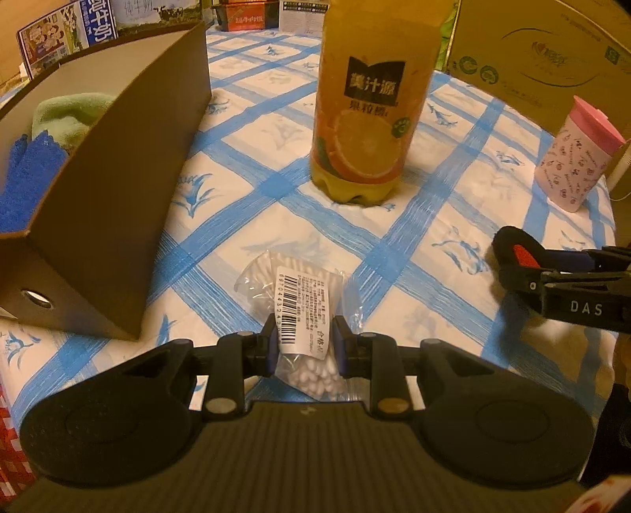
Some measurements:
[request] Give a pixel on a brown box, and its distance along the optical axis in centimeters.
[reply] (118, 189), 15 cm
[request] camera to the point at (500, 199) distance pls
(in centimeters) A rough figure will do.
[reply] Approximately 27 cm
[request] whats closer to the camera the point at (251, 244) or the point at (333, 475)
[reply] The point at (333, 475)
[request] Locate a cotton-swab bag and estimate the distance from the camera (centimeters).
[reply] (299, 315), 14 cm
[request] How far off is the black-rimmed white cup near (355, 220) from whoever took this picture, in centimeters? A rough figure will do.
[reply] I don't see the black-rimmed white cup anywhere in the frame.
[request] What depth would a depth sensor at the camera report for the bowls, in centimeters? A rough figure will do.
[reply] This photo doesn't show any bowls.
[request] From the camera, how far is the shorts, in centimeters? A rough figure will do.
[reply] I can't spot any shorts.
[request] Find the real distance, not the image one, between the bottle near (364, 98) and the point at (261, 9). (in centimeters) A rough figure will do.
[reply] Approximately 67 cm
